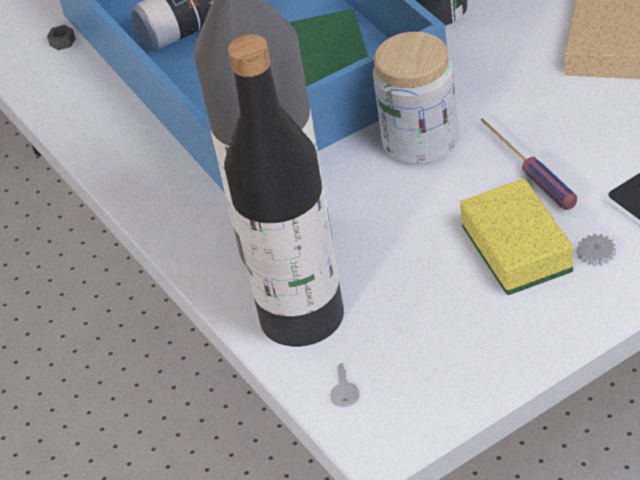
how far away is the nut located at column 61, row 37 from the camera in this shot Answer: The depth is 1.80 m.
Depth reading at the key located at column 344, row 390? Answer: It's about 1.40 m away.
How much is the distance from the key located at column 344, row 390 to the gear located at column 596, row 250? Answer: About 0.26 m, straight-line.
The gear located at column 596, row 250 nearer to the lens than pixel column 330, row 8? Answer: yes
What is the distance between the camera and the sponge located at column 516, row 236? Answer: 1.46 m, roughly.
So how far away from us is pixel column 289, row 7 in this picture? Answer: Around 1.80 m.
